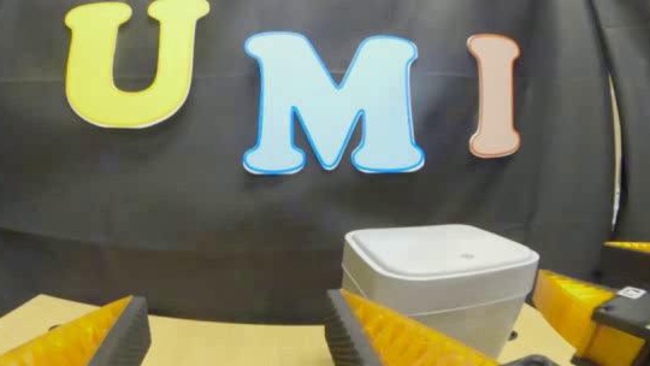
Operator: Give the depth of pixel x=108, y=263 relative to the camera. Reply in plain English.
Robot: 73.0 cm, roughly.
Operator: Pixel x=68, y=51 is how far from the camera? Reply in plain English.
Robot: 65.7 cm.
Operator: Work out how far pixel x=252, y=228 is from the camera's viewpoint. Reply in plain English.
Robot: Estimated at 77.5 cm.
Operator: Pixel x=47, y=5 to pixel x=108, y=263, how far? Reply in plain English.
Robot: About 70.7 cm apart.
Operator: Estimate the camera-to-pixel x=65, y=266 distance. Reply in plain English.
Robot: It's about 71.1 cm away.
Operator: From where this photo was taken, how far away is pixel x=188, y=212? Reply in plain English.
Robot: Approximately 75.0 cm.
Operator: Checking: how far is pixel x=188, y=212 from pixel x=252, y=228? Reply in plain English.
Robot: Somewhere around 13.6 cm.
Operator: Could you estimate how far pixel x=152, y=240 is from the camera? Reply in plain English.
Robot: Approximately 74.2 cm.
